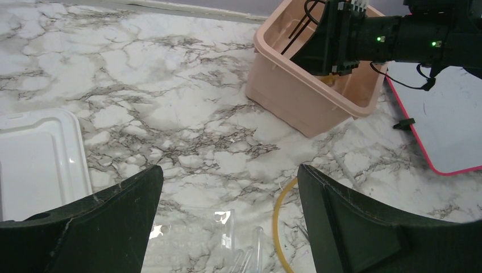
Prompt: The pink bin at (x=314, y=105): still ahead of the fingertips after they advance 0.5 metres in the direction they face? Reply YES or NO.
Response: NO

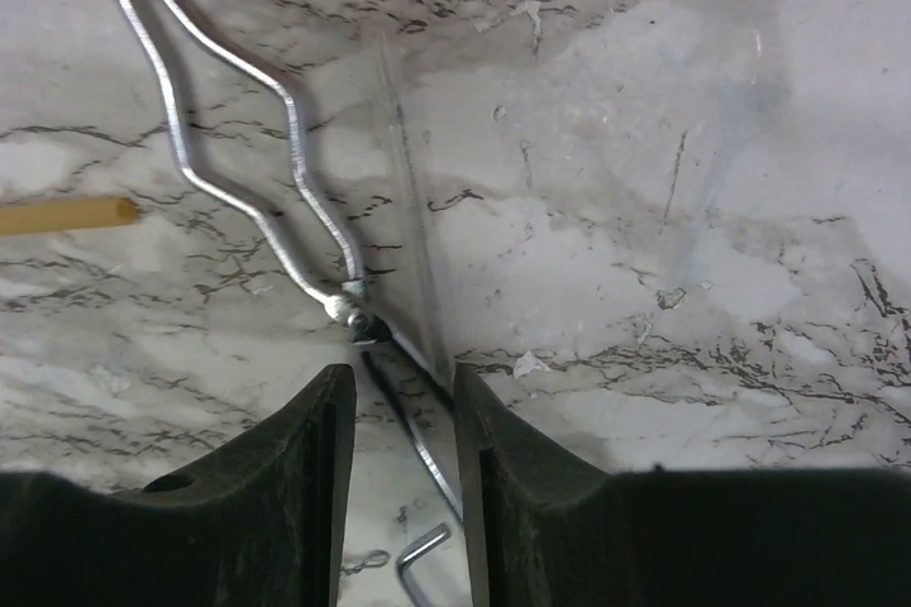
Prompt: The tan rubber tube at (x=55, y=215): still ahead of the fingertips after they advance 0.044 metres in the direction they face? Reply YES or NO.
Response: NO

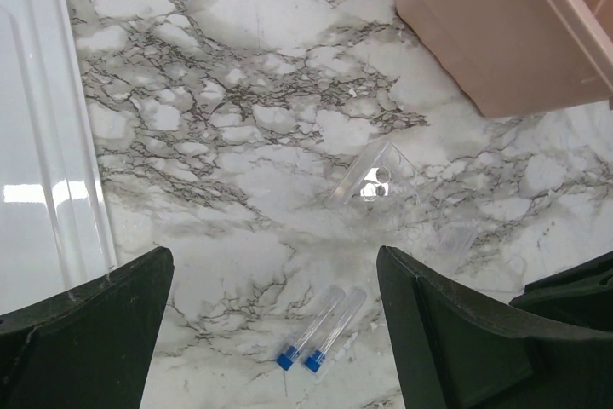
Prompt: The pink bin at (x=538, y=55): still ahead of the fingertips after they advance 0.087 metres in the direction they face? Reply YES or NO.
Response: YES

